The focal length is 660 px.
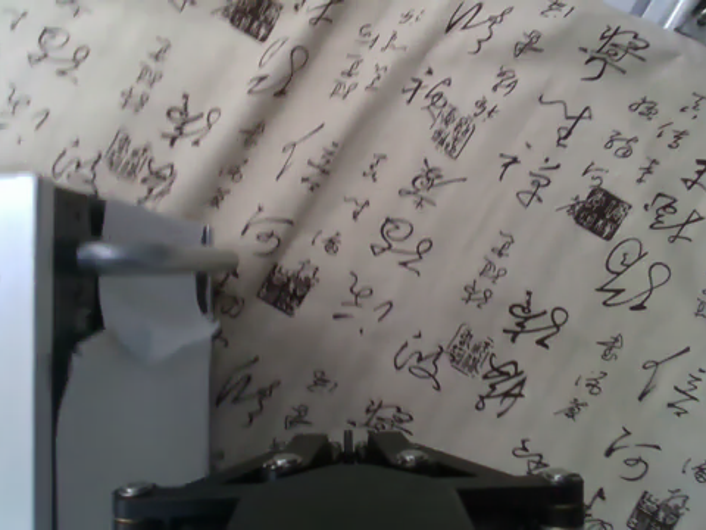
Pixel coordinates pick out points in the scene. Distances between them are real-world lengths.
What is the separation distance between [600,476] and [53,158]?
44.7 centimetres

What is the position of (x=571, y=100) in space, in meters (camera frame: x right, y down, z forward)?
(0.157, -0.118, 0.477)

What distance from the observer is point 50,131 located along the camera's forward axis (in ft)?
1.558

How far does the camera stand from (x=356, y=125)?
1.554ft

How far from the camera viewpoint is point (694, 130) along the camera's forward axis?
47.6 cm

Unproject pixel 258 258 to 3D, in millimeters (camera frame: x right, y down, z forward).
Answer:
(-67, -5, 470)

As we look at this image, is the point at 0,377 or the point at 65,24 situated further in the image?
the point at 65,24

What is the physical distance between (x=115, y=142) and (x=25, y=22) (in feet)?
0.349

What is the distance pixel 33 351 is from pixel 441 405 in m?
0.308

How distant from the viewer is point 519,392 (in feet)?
1.551

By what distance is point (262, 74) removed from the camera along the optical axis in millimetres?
473

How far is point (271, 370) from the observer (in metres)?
0.473

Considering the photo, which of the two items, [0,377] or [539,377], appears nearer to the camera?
[0,377]

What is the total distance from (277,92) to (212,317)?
166 millimetres

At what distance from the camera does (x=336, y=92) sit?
47.4cm

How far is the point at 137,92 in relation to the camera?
47.6 centimetres

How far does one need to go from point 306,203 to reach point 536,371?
0.202 meters

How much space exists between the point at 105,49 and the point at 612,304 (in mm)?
405

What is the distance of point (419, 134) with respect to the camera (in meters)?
0.476

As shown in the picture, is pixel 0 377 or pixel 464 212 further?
pixel 464 212

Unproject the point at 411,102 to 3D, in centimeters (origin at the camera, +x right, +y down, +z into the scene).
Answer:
(4.2, -11.7, 47.7)
